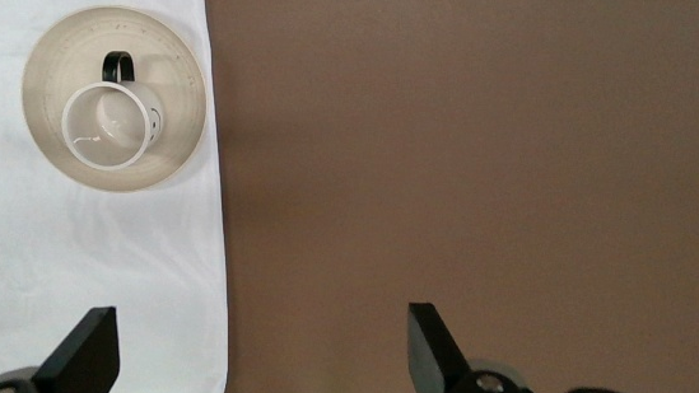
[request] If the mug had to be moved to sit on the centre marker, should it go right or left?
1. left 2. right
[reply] 2. right
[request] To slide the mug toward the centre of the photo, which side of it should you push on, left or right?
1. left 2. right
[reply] 1. left
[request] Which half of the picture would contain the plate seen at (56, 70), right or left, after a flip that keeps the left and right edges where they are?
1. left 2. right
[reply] 1. left
